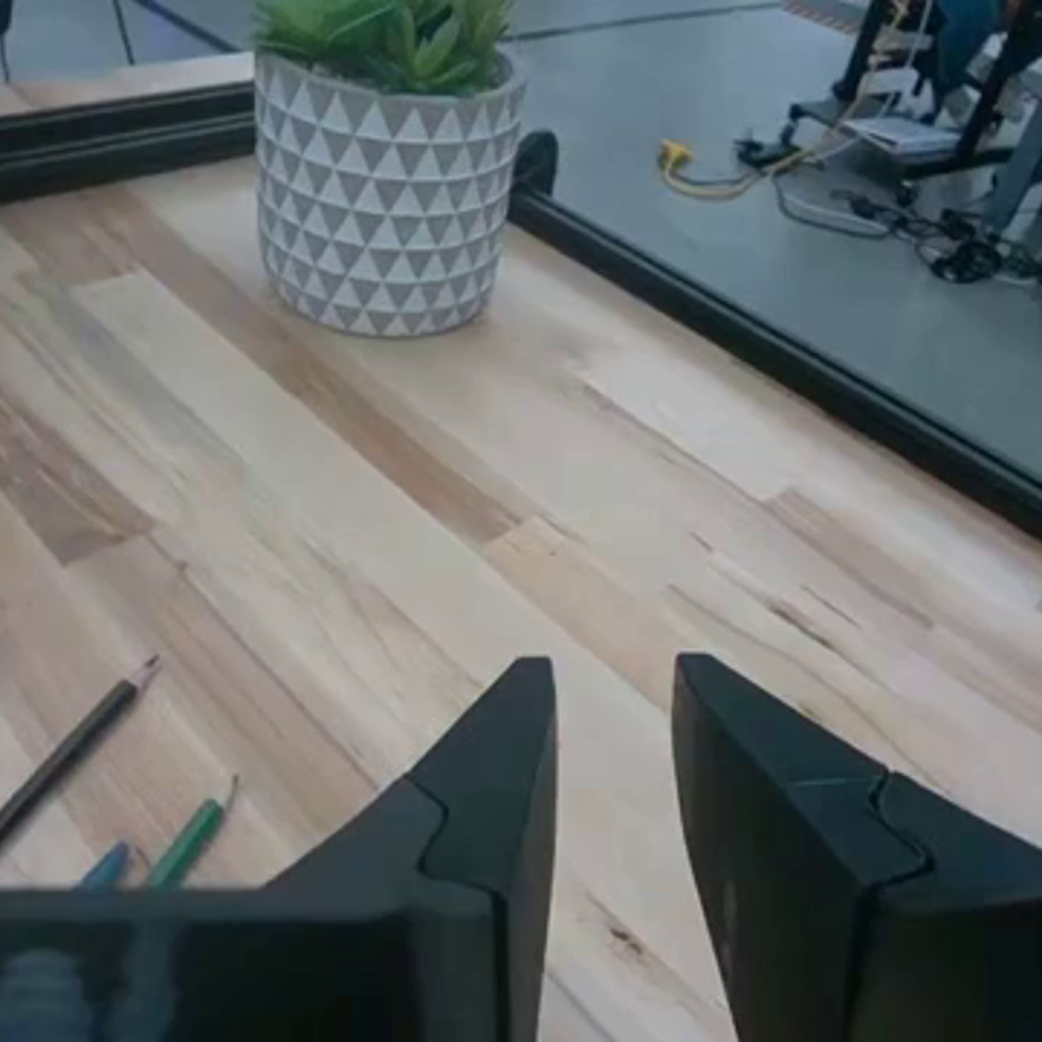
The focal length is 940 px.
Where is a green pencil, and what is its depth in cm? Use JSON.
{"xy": [189, 843], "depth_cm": 27.7}
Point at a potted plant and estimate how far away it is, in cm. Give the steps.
Pixel: (389, 85)
Edge pixels: (261, 167), (510, 167)
Size in the image = 510 - 261 = 249 px
Real size ≈ 12.3 cm
Depth = focal length · real size / size in the image = 940 · 12.3 / 249 = 46.4 cm
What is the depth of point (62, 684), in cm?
31.5
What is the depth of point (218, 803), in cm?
29.3
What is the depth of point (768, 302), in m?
2.505
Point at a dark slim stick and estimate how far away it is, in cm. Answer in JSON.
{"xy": [120, 699], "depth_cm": 31.0}
